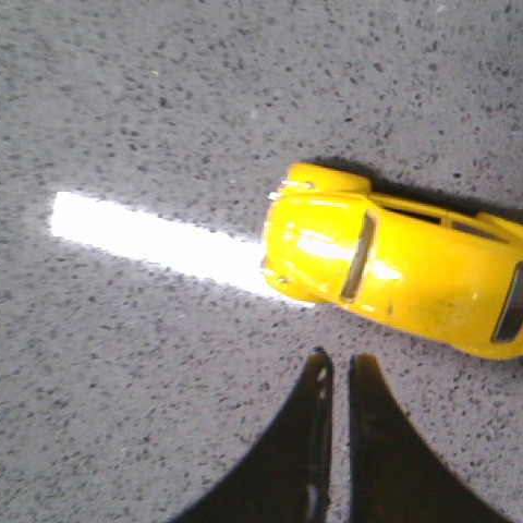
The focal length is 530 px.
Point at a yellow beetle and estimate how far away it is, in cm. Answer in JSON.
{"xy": [483, 283], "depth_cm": 15.9}
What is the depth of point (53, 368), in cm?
21.9
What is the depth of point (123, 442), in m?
0.219
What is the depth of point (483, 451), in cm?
19.9
